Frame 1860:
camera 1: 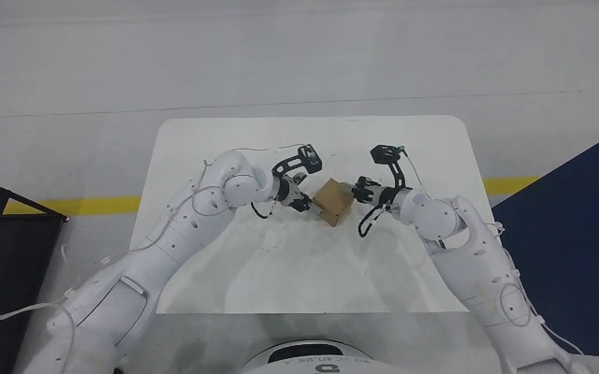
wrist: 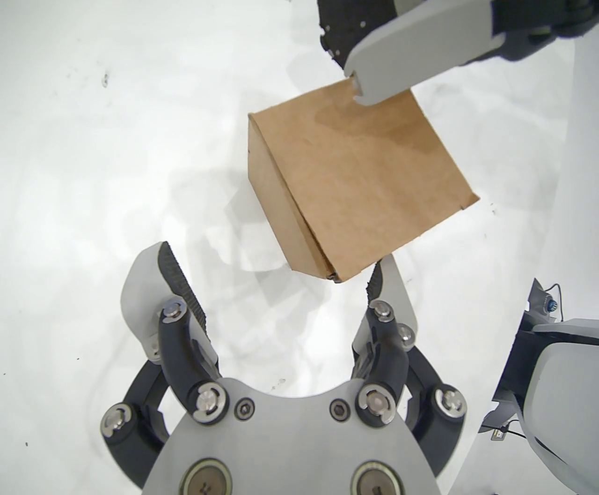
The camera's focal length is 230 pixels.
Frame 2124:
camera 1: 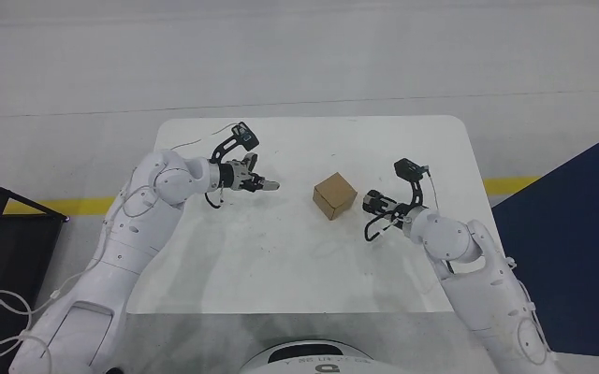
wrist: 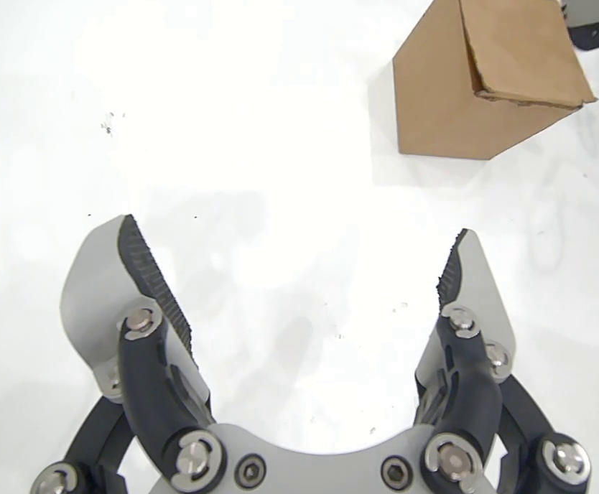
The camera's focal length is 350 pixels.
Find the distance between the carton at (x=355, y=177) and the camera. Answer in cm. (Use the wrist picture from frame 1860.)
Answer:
Roughly 10.1 centimetres.
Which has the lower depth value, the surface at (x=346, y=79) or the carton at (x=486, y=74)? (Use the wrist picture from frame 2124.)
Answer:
The carton at (x=486, y=74) is closest.
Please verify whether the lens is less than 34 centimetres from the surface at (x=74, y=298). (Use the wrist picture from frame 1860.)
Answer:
yes
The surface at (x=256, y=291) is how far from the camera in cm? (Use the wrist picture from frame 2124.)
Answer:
Its depth is about 21.6 centimetres.
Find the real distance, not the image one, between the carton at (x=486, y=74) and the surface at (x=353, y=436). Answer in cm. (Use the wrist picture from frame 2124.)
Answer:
Approximately 22.6 centimetres.
